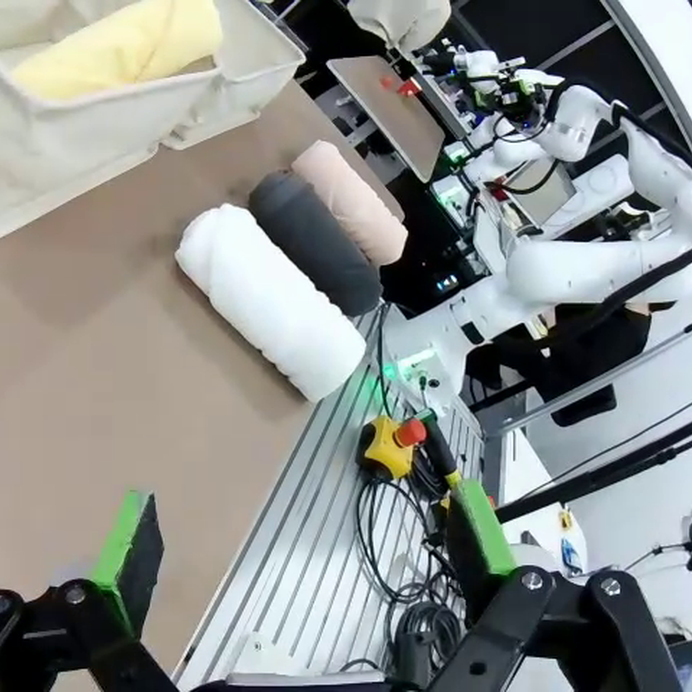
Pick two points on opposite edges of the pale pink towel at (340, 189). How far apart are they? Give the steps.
Actual span ≈ 21.5 cm
Edges: (307, 150), (399, 257)
Apparent span = √((399 - 307)² + (257 - 150)²) = 141 px
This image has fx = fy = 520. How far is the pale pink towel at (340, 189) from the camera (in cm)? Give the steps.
Depth = focal length × actual span / apparent span = 520 × 21.5 / 141 = 79.3 cm
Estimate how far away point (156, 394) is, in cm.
41.2
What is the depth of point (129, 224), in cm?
47.2
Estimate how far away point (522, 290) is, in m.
0.846
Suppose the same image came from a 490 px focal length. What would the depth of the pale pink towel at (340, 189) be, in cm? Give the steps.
Depth = focal length × actual span / apparent span = 490 × 21.5 / 141 = 74.7 cm
